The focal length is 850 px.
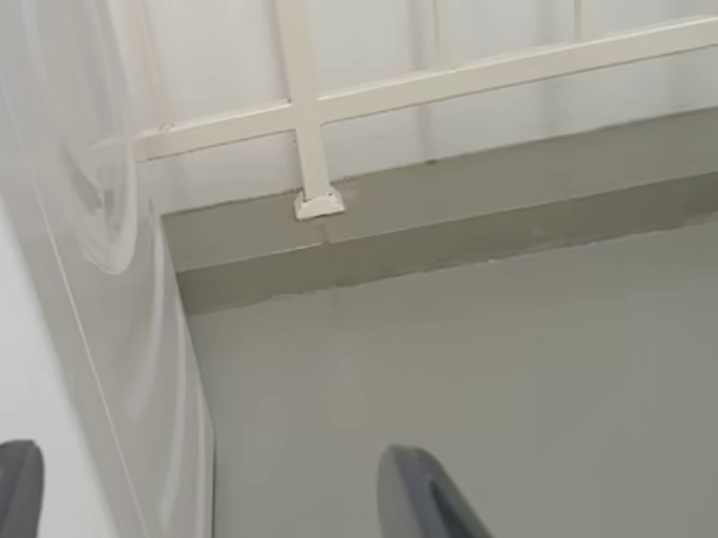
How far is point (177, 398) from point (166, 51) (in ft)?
2.05

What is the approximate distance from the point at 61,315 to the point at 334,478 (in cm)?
49.3

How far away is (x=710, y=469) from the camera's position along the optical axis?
31.51 inches

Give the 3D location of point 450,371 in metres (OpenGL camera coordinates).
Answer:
(0.099, -0.119, -1.001)

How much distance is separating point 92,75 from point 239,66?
64.3cm

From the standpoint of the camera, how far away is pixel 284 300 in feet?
3.99

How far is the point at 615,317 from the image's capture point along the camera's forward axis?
1.07m

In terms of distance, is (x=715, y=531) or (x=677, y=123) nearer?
(x=715, y=531)

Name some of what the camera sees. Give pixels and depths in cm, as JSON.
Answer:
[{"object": "white railing", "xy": [635, 35], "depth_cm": 120.9}]

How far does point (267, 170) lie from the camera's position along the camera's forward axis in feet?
4.07

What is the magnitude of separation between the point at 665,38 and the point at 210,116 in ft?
1.96

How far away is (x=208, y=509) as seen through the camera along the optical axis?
0.76m

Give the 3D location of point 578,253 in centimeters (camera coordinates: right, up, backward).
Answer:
(28.7, 1.6, -123.5)

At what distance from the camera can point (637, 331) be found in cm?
103.4

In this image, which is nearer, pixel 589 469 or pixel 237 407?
pixel 589 469

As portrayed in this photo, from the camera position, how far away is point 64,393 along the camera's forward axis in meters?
0.39

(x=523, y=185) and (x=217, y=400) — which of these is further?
(x=523, y=185)

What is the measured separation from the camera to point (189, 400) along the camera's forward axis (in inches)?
28.36
